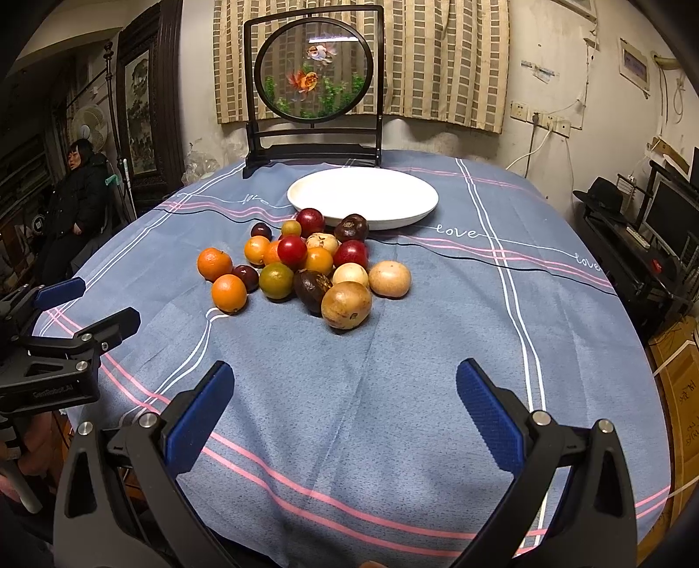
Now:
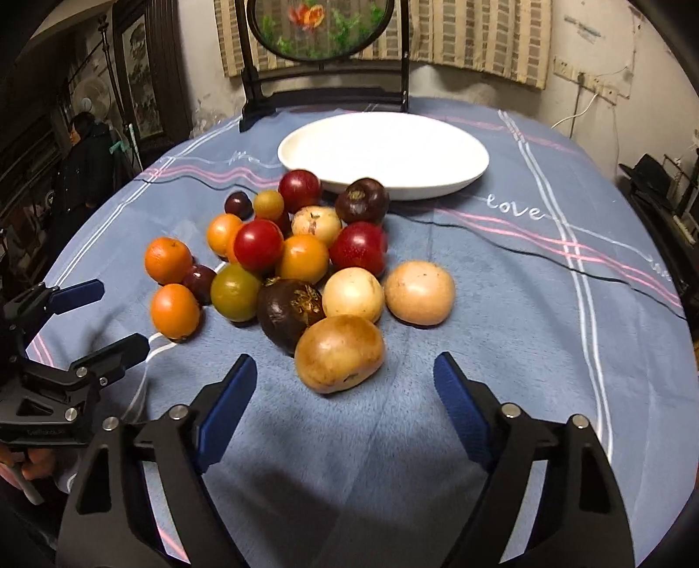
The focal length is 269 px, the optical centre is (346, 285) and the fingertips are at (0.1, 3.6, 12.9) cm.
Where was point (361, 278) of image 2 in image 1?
[356, 266]
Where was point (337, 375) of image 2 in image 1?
[348, 309]
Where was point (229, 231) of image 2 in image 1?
[263, 246]
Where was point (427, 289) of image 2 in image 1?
[394, 274]
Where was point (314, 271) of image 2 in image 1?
[325, 267]
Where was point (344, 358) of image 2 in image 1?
[351, 298]
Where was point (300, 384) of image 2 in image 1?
[322, 328]
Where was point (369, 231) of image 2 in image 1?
[357, 244]
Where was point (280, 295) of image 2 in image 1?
[309, 276]
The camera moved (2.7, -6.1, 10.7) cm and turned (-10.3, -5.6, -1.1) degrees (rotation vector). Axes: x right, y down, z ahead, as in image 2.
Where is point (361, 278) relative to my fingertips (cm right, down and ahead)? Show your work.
Match in image 1: (356, 266)
Lens distortion: small
With the camera's turn undone = (356, 266) rotated by (10.3, 5.6, 1.1) degrees = (384, 216)
Parallax in y = 216 − 278 = -62 px
Pixels from centre = 216 − 285 = -69 px
Depth = (focal length × move down − pixels from centre × move ahead) / parallax = (269 × (-6.1) − (-69) × 10.7) / (-62) = (-1640.9 − (-738.3)) / (-62) = -902.6 / (-62) = 14.6 cm
Right of the camera = (x − centre x) × depth / focal length = (361 − 346) × 14.6 / 269 = 0.8 cm
Down from the camera = (y − centre y) × depth / focal length = (278 − 285) × 14.6 / 269 = -0.4 cm
From the fingertips = (right, down, depth) − fingertips = (0.8, -0.4, 14.6) − (0.1, 3.6, 12.9) = (0.7, -4.0, 1.7) cm
Between the fingers? no
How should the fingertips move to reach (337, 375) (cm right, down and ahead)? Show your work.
Match in image 1: (348, 309)
Lens distortion: small
With the camera's turn undone = (348, 309) rotated by (10.3, 5.6, 1.1) degrees = (374, 261)
Parallax in y = 261 − 375 = -114 px
Pixels from centre = 261 − 285 = -24 px
Depth = (focal length × move down − pixels from centre × move ahead) / parallax = (269 × (-6.1) − (-24) × 10.7) / (-114) = (-1640.9 − (-256.8)) / (-114) = -1384.1 / (-114) = 12.1 cm
Right of the camera ≈ -0.4 cm
Down from the camera ≈ 4.2 cm
From the fingertips = (right, down, depth) − fingertips = (-0.4, 4.2, 12.1) − (0.1, 3.6, 12.9) = (-0.5, 0.6, -0.8) cm
Between the fingers? yes
